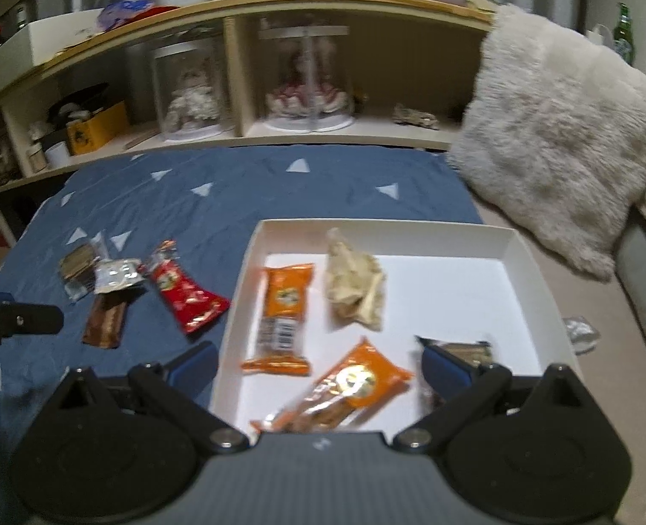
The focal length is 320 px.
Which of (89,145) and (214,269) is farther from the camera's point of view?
(89,145)

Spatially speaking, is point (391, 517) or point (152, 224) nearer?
point (391, 517)

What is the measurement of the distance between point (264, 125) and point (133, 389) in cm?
64.2

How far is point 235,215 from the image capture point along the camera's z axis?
0.428 m

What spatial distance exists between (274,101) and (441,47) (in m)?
0.459

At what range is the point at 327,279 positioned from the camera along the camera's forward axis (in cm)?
32.1

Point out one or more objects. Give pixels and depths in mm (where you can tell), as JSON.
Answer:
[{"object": "cream packet", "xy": [354, 289], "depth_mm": 297}, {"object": "crumpled silver wrapper", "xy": [581, 329], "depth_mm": 295}, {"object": "green bottle", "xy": [624, 27]}, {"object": "silvery packet", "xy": [462, 351]}, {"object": "white tray", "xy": [530, 261], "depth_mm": 311}, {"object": "shelf", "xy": [277, 136], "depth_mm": 573}]

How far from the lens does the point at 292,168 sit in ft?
1.656

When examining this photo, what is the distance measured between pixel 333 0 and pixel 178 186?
408 millimetres

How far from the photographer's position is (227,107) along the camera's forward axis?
1.952ft

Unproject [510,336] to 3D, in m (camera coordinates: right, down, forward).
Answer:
(0.205, 0.079, 0.296)

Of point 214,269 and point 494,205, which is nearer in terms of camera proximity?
point 214,269

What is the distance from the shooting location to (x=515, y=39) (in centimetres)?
33.6

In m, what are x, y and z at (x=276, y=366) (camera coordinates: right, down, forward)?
(-0.041, 0.092, 0.268)

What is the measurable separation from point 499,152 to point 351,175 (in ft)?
0.784

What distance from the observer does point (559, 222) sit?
37.0 centimetres

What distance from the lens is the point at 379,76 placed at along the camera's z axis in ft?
2.278

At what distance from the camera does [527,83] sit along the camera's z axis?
33.8cm
